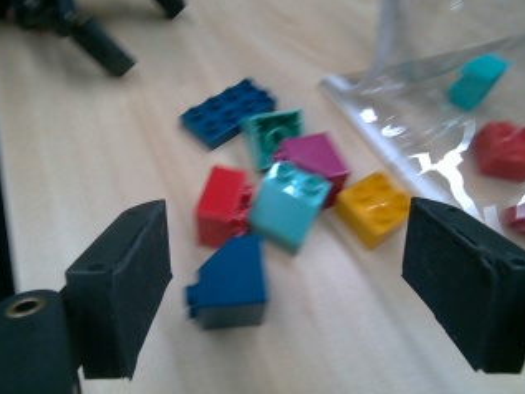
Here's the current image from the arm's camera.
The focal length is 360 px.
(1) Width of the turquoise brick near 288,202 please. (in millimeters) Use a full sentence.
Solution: Width-wise, the turquoise brick near 288,202 comes in at 32 mm.
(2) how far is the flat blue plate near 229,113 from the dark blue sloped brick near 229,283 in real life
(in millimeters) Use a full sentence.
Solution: A straight line from the dark blue sloped brick near 229,283 to the flat blue plate would be 129 mm long.
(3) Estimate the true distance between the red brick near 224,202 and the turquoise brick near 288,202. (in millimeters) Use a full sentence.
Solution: The direct distance between the red brick near 224,202 and the turquoise brick near 288,202 works out to 32 mm.
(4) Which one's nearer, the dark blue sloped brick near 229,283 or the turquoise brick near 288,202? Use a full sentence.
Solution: When the dark blue sloped brick near 229,283 and the turquoise brick near 288,202 are compared by distance to the camera, the closer is the dark blue sloped brick.
